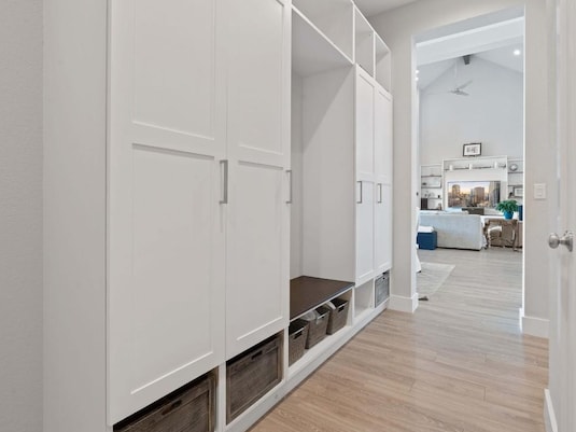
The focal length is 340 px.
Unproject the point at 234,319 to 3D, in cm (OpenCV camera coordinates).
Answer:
(-23, 44, 147)

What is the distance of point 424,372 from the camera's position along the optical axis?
6.90 feet

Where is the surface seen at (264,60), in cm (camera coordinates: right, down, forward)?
(-11, -75, 163)

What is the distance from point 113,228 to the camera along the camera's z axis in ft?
3.36

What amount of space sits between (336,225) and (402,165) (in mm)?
1110

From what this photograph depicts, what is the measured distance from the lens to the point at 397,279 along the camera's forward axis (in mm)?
3323

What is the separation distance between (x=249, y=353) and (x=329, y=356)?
3.01 feet

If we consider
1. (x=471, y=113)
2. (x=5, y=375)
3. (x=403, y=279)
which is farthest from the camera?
(x=471, y=113)

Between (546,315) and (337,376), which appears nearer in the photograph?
(337,376)

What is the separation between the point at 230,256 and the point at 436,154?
10.8 m

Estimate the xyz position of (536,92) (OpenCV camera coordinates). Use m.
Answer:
(2.02, -1.01, 2.67)

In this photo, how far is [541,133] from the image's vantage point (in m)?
2.65

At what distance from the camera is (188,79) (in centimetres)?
125

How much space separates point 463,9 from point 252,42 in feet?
8.07

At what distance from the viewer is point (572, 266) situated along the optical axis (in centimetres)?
99

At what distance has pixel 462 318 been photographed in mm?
3060

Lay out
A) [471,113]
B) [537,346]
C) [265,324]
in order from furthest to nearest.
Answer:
[471,113]
[537,346]
[265,324]

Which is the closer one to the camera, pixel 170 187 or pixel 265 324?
pixel 170 187

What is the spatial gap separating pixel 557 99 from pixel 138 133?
4.95 feet

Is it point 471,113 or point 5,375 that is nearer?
point 5,375

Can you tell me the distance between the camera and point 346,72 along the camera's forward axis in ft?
8.60

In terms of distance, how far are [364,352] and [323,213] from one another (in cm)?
108

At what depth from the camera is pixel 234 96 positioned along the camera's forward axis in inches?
57.1
